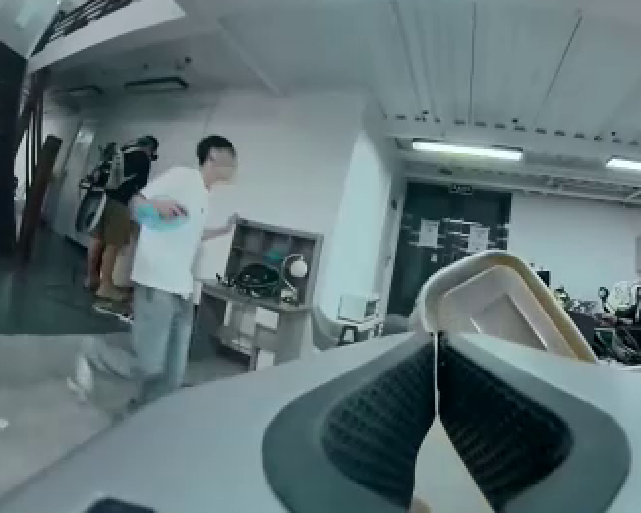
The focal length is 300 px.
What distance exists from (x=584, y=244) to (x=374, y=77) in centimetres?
455.3

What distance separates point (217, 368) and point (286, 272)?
3.802ft

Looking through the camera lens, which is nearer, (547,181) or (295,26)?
(295,26)

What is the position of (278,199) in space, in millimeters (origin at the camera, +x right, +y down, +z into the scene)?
(-447, -574, 3179)

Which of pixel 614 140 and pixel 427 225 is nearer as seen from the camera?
pixel 614 140

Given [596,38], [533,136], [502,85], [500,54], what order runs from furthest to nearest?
[533,136]
[502,85]
[500,54]
[596,38]

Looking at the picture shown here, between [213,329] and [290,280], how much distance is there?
1.042m

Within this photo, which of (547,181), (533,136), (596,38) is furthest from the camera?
(547,181)

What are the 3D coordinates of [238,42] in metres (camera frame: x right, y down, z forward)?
(-0.923, -1.947, 2.520)

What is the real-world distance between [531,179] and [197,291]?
16.961 ft

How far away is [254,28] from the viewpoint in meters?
2.487

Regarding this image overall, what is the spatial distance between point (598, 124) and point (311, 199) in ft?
11.137

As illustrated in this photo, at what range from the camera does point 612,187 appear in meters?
3.355

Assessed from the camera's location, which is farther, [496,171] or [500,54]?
[496,171]

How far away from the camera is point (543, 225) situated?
13.725ft

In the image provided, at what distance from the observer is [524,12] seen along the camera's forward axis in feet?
4.264

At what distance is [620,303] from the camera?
2.269 meters

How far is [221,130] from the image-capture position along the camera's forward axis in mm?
3700

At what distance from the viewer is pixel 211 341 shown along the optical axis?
3209mm

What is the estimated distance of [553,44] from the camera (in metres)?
1.441

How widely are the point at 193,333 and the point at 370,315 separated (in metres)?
1.790

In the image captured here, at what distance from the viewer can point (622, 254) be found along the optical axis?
3513 millimetres

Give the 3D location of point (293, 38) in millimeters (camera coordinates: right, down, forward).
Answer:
(-398, -2032, 2496)
